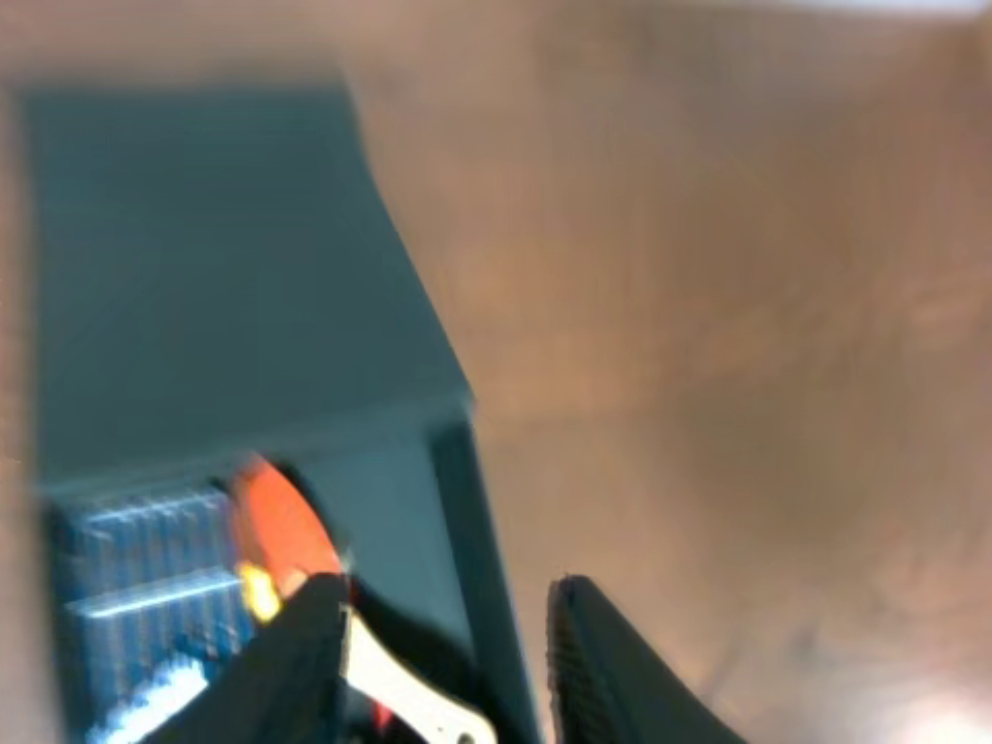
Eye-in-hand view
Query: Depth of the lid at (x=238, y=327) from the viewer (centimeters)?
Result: 32 cm.
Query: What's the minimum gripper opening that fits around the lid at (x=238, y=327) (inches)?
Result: 7 in.
